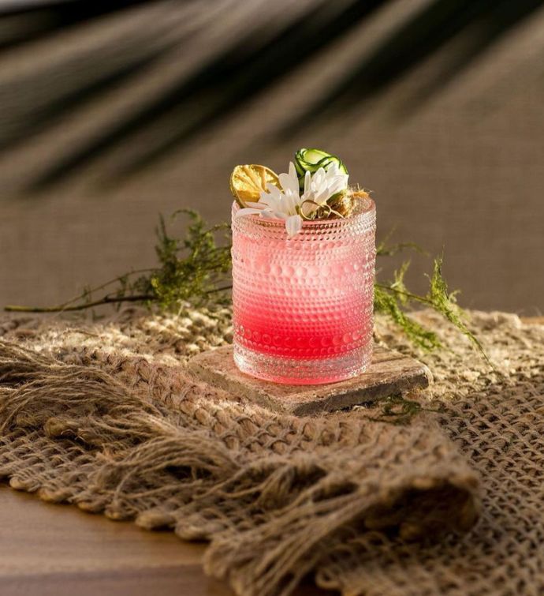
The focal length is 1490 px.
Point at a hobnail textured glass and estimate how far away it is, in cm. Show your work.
Pixel: (304, 297)
Endpoints: (290, 384), (317, 221)
Span in the image = sqrt((317 - 290)^2 + (384 - 221)^2) = 165 px
Actual span ≈ 9.5 cm
Distance = focal length * actual span / span in the image = 1490 * 9.5 / 165 = 85.8 cm
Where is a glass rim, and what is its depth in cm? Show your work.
Pixel: (314, 223)
Endpoints: (233, 214), (375, 209)
Span in the image = sqrt((375 - 233)^2 + (214 - 209)^2) = 142 px
Actual span ≈ 8.0 cm
Distance = focal length * actual span / span in the image = 1490 * 8.0 / 142 = 83.9 cm
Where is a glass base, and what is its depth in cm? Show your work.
Pixel: (302, 367)
Endpoints: (236, 364), (367, 367)
Span in the image = sqrt((367 - 236)^2 + (367 - 364)^2) = 131 px
Actual span ≈ 7.6 cm
Distance = focal length * actual span / span in the image = 1490 * 7.6 / 131 = 86.4 cm
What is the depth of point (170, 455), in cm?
76.4
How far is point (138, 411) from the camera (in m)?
0.82
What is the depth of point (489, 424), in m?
0.85
